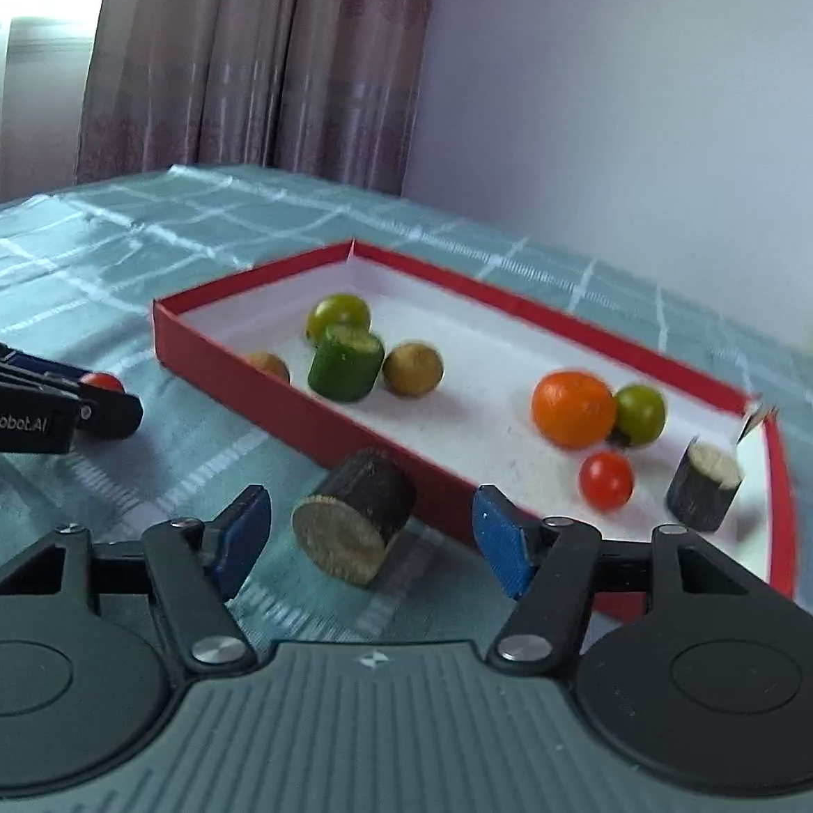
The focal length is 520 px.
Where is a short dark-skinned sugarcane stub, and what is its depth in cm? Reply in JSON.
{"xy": [361, 506], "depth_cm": 15.9}
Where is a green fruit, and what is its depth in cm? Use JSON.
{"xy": [341, 308], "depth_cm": 28.8}
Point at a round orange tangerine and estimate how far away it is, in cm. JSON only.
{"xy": [573, 405], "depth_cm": 24.5}
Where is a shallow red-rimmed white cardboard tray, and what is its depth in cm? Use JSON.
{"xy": [465, 437], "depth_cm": 25.3}
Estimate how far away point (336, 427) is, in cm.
20.2
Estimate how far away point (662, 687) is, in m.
0.045
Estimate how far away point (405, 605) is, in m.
0.166
